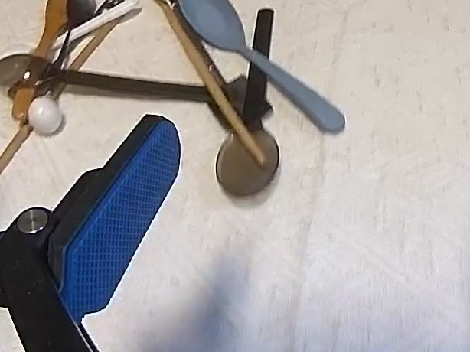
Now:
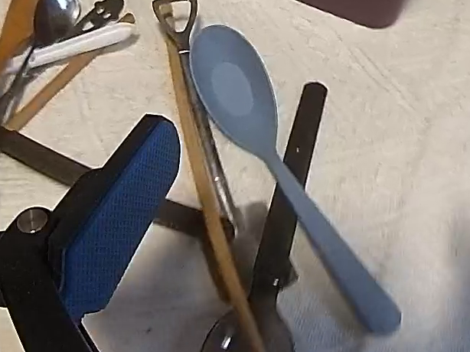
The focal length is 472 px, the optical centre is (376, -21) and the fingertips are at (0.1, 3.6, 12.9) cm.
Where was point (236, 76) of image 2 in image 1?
[213, 12]
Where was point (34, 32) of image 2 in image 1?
[68, 19]
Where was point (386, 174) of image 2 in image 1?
[322, 46]
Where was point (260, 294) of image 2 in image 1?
[251, 121]
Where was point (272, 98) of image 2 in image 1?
[238, 19]
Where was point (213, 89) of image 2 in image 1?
[199, 21]
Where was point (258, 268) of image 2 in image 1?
[246, 108]
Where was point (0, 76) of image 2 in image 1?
[51, 49]
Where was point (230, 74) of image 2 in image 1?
[208, 11]
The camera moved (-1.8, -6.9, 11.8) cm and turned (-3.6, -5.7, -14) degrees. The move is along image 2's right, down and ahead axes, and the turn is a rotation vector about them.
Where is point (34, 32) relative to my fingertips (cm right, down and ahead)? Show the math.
In image 1: (68, 19)
Lens distortion: too large to triangulate
Depth by eye ≈ 19.5 cm
Right of the camera ≈ -17.6 cm
Down from the camera ≈ 2.7 cm
Offset = (right, down, depth) − fingertips = (-17.6, 2.7, 19.5) − (0.1, 3.6, 12.9) = (-17.7, -0.9, 6.6) cm
Between the fingers? no
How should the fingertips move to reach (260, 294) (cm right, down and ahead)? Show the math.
In image 1: (251, 121)
Lens distortion: too large to triangulate
Depth by eye ≈ 13.9 cm
Right of the camera ≈ -4.2 cm
Down from the camera ≈ 11.4 cm
Offset = (right, down, depth) − fingertips = (-4.2, 11.4, 13.9) − (0.1, 3.6, 12.9) = (-4.3, 7.8, 1.0) cm
Between the fingers? no
